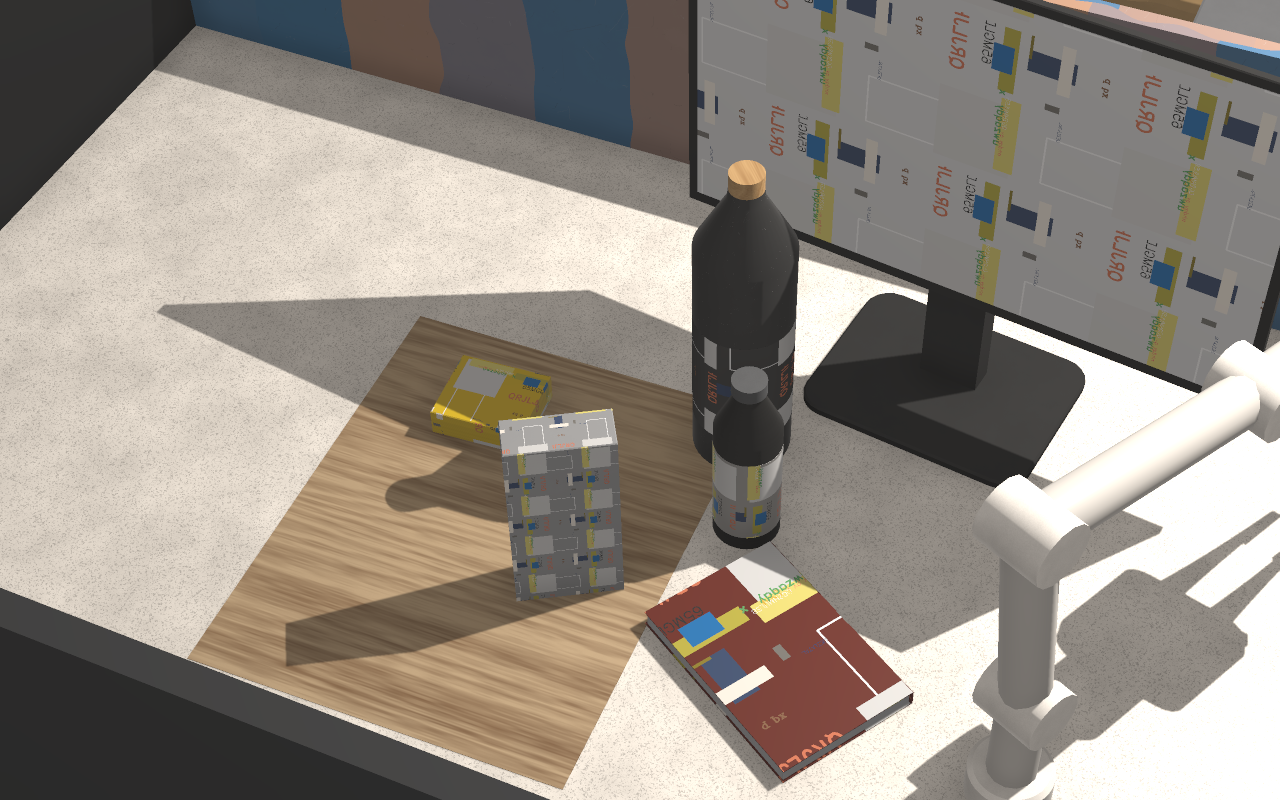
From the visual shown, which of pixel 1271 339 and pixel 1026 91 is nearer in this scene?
pixel 1026 91

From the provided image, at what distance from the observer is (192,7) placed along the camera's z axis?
2.32 m

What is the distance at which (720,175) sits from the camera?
1912 mm

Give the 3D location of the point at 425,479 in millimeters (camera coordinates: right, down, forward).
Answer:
(-190, 70, 1888)

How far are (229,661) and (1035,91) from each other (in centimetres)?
79.5

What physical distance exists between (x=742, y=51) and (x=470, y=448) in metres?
0.43

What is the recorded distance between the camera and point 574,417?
1.68m

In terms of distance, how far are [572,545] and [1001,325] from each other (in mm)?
506

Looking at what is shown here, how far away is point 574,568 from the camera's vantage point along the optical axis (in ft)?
5.81

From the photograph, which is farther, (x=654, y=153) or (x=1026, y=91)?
(x=654, y=153)

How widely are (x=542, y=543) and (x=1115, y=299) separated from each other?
0.51m

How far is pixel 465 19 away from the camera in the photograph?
216.1cm

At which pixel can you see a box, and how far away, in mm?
(488,400), 1913 mm

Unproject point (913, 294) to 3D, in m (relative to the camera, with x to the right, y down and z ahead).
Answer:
(0.260, -0.100, 2.033)

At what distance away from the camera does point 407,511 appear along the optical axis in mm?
1863

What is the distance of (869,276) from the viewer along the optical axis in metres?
2.05

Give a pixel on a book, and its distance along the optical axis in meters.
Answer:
(778, 660), 1.727 meters

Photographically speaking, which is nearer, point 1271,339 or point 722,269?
point 722,269

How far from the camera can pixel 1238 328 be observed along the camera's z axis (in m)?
1.71
